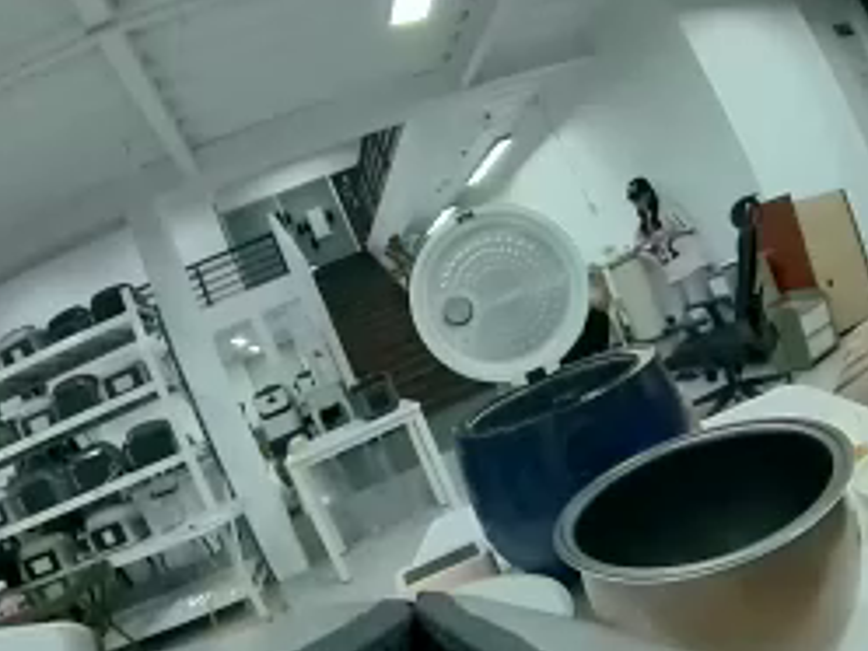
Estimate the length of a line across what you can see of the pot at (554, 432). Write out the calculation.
True size: about 25.5 cm
Edge pixels: (482, 518), (689, 414)
Apparent size = sqrt((689 - 482)^2 + (518 - 414)^2) = 232 px
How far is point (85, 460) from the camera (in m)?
2.730
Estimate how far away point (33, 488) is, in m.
2.654
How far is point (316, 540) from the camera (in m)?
3.379
